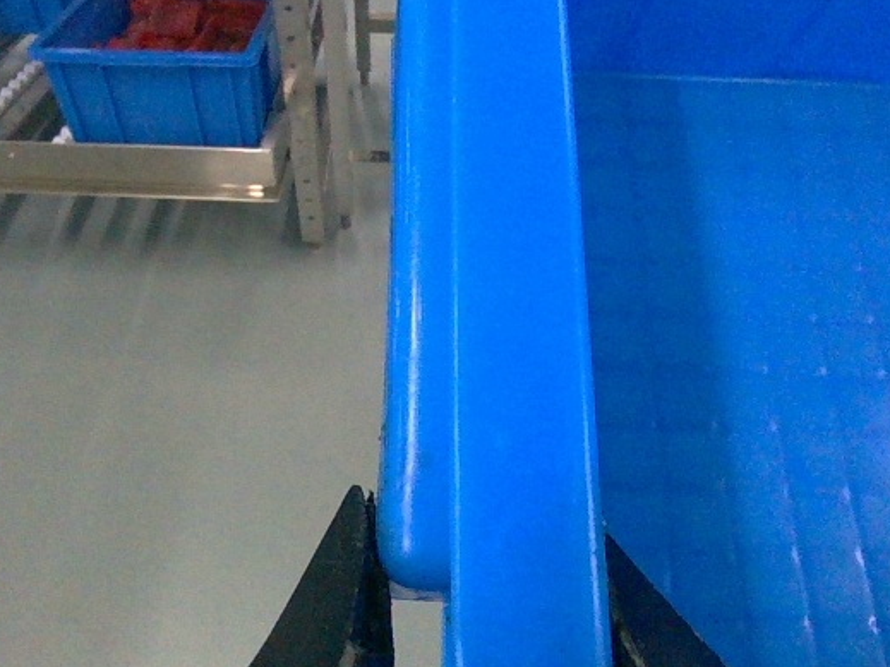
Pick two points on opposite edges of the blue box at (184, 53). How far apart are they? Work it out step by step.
Real size ~ 37.9 cm
Edge pixels: (31, 48), (278, 57)
Apparent size = sqrt((278 - 31)**2 + (57 - 48)**2) = 247 px
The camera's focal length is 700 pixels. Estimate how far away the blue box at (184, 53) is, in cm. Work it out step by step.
Depth = focal length * real size / apparent size = 700 * 37.9 / 247 = 107.4 cm
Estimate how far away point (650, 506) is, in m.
0.228
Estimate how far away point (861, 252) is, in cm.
26.5
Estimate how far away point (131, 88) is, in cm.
108.4
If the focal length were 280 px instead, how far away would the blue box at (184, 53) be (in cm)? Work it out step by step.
Depth = focal length * real size / apparent size = 280 * 37.9 / 247 = 43.0 cm
